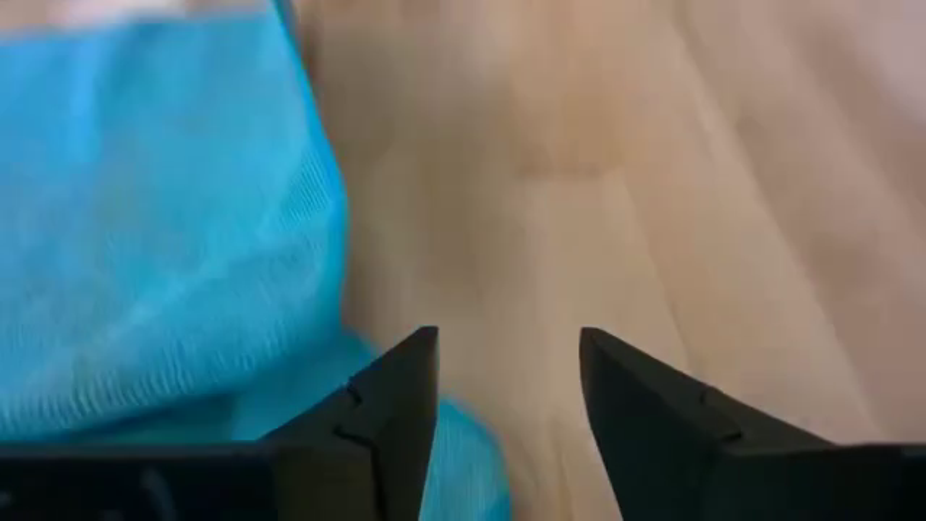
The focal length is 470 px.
Distance of the blue towel at pixel <207, 363> from the lens in m? Leave out the unit. Answer: 0.153
From the wrist cam's point of view, where is the blue towel at pixel <207, 363> relative to the gripper's aim, horizontally and vertically in m? Leave out the unit. Use signs: + is right and down. Answer: (-0.096, +0.028)
